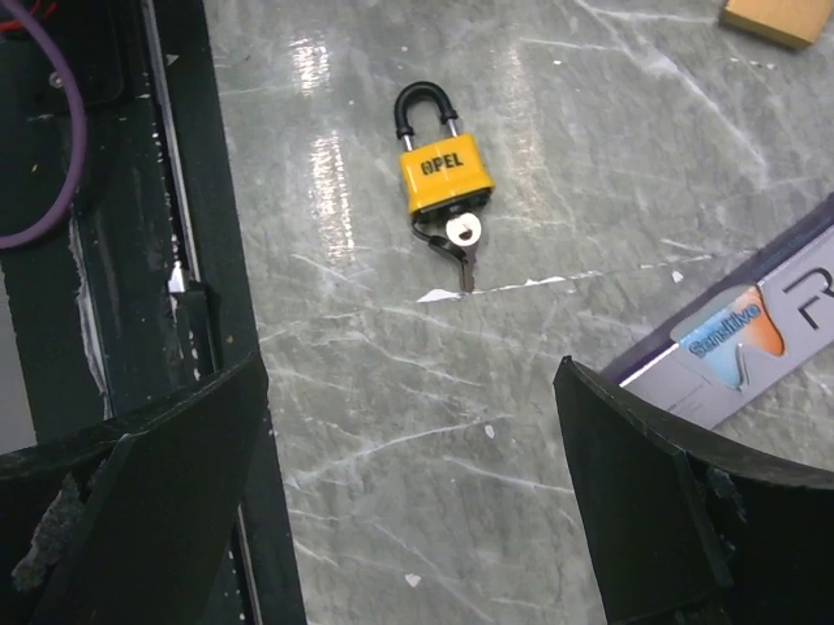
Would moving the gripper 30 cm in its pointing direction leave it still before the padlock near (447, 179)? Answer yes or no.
No.
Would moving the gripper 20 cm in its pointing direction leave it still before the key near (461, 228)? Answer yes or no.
No.
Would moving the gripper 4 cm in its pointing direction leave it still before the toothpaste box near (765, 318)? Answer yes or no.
Yes.
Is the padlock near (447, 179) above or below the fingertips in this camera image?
Above.
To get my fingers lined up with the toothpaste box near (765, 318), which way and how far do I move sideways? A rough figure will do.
Right: 18 cm.
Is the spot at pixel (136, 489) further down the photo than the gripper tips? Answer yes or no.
Yes.
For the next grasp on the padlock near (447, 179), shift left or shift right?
Right.
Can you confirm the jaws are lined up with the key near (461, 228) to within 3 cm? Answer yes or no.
No.
